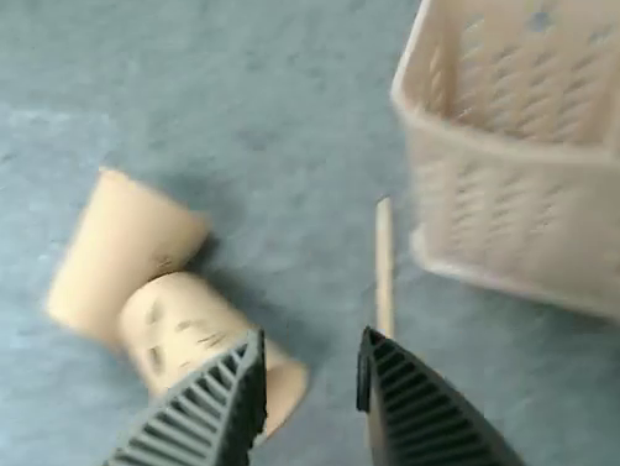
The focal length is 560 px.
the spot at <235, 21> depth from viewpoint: 36.7 cm.
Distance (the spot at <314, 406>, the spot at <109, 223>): 13.9 cm.
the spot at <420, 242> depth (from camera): 29.8 cm.
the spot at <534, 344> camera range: 27.5 cm.
